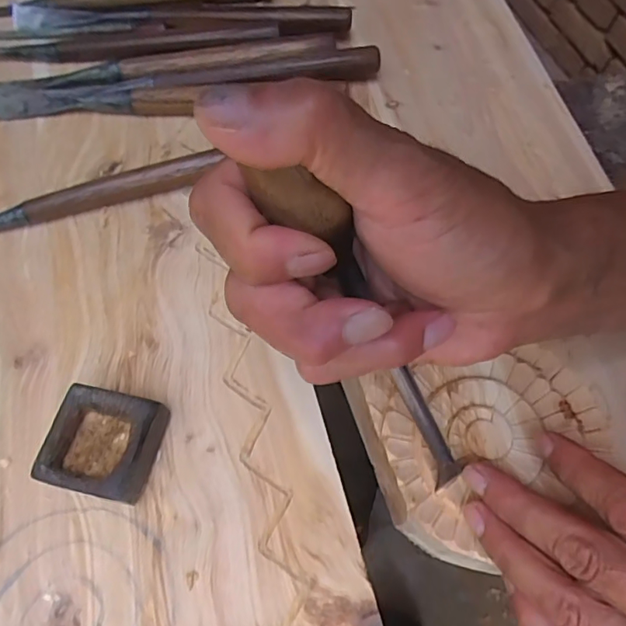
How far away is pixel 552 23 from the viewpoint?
4.283ft

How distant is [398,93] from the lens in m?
0.377

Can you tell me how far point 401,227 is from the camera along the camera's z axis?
14.2cm

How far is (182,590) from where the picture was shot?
0.236 metres

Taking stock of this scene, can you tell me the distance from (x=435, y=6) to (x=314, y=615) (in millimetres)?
445

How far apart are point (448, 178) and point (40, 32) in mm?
391

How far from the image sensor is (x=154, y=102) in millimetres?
347

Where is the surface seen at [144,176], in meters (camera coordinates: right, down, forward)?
(-0.104, -0.084, 0.316)

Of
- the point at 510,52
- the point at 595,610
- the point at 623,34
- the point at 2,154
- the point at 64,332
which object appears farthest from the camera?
the point at 623,34

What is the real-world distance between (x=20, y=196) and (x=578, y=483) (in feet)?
1.175

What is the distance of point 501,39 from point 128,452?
1.317ft

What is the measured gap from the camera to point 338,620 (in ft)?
0.758

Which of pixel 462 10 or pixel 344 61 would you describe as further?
pixel 462 10

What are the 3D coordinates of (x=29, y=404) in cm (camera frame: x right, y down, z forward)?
(-15.1, 4.9, 27.4)

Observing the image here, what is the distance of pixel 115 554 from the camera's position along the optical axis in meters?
0.244

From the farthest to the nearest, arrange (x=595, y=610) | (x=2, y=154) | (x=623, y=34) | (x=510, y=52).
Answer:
(x=623, y=34) > (x=510, y=52) > (x=2, y=154) > (x=595, y=610)

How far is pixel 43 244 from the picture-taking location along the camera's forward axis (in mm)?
317

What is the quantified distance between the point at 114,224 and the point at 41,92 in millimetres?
123

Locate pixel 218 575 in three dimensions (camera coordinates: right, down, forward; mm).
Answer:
(-44, 122, 239)

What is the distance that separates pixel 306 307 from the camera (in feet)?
0.513

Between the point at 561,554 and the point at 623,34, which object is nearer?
the point at 561,554

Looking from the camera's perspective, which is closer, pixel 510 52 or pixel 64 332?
pixel 64 332

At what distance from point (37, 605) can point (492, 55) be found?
452 mm
